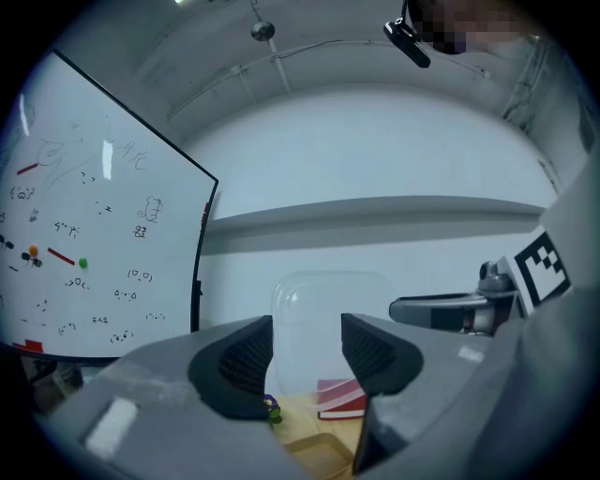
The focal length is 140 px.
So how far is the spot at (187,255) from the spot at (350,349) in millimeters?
693 millimeters

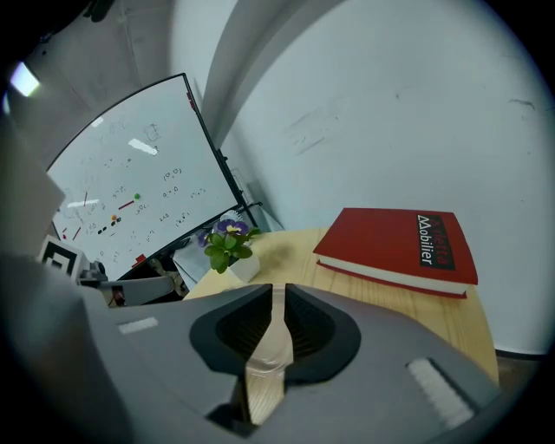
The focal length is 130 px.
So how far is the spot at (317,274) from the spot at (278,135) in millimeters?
546 millimeters

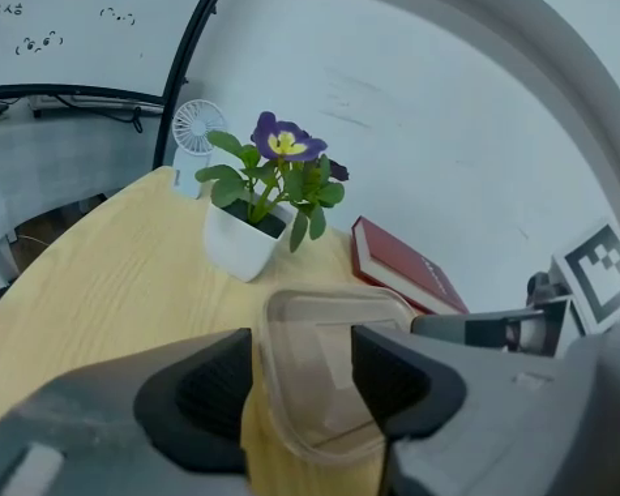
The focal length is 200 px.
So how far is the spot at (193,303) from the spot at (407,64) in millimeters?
631 millimeters

